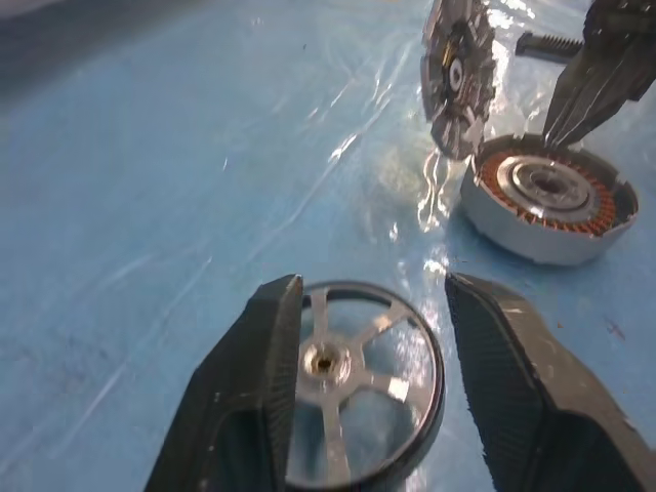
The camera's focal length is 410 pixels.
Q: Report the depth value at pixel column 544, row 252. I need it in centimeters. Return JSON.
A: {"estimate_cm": 21.1}
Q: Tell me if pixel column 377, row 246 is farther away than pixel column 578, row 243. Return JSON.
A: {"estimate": true}
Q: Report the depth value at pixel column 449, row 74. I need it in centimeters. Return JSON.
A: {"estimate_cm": 20.2}
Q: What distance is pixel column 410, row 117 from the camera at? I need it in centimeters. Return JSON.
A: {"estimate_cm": 33.8}
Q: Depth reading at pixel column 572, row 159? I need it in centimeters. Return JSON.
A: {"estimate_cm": 23.8}
